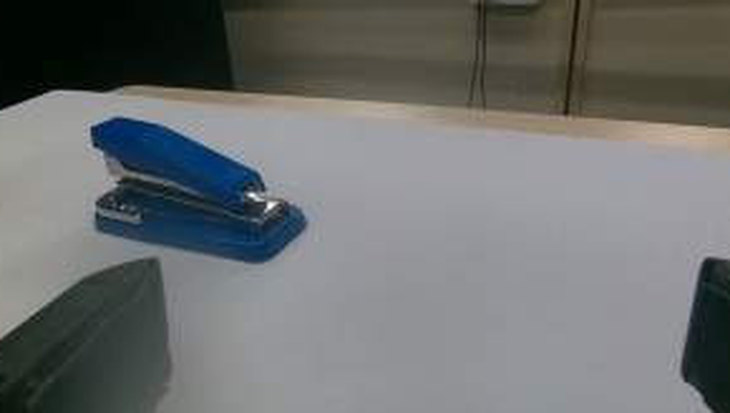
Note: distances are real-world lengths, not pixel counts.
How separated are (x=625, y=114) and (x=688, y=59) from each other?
0.187 meters

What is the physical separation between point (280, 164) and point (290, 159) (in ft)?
0.036

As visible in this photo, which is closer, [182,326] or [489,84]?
[182,326]

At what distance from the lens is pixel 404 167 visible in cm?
38.3

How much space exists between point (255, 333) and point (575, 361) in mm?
134

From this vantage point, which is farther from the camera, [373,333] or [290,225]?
[290,225]

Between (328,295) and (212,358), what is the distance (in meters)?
0.061

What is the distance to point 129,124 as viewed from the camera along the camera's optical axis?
1.083 feet

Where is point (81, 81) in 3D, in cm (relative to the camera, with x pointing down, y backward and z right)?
(-23.6, -106.2, -53.9)

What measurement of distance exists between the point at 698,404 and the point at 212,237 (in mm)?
236

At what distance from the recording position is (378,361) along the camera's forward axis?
219 millimetres

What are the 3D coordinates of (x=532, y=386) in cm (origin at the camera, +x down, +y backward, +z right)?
(6.7, -19.9, 6.2)

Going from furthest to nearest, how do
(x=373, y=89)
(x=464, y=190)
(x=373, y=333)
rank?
(x=373, y=89) > (x=464, y=190) > (x=373, y=333)

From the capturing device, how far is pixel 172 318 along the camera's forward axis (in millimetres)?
256

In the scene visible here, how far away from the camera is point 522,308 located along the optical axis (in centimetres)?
23.9

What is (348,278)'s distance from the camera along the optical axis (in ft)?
0.891

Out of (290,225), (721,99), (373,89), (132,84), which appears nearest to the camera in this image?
(290,225)

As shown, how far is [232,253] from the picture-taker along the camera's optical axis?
0.969 ft

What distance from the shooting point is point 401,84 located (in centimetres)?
159.2

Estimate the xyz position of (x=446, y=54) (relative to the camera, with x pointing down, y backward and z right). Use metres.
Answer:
(-0.410, -1.506, 0.222)

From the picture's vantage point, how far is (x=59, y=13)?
1012 mm

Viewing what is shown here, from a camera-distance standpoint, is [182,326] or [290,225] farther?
[290,225]

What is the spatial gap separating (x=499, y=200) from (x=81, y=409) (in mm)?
288
